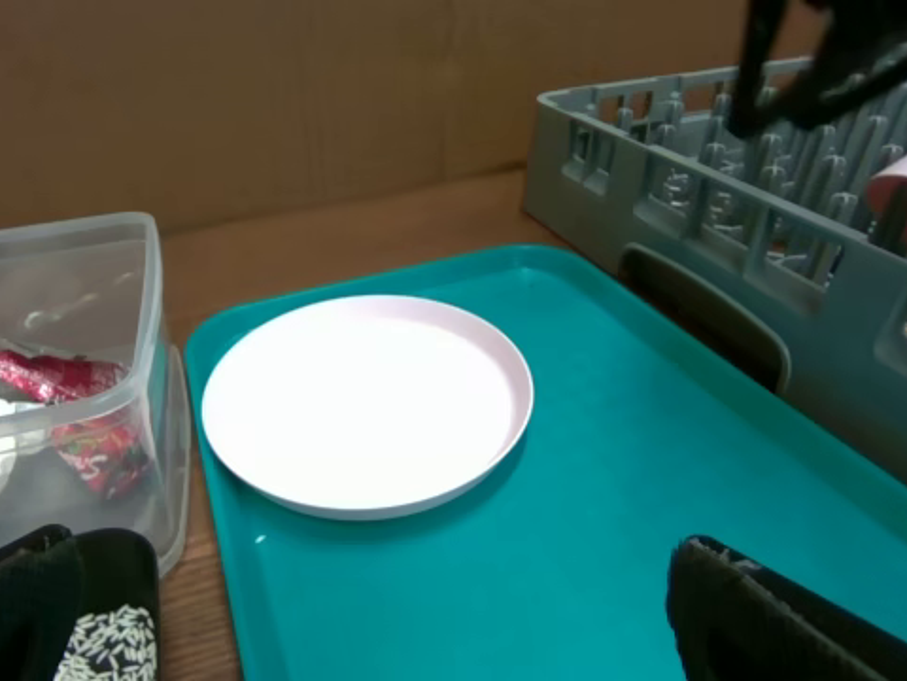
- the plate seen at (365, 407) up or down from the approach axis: down
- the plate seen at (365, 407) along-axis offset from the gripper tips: 24 centimetres
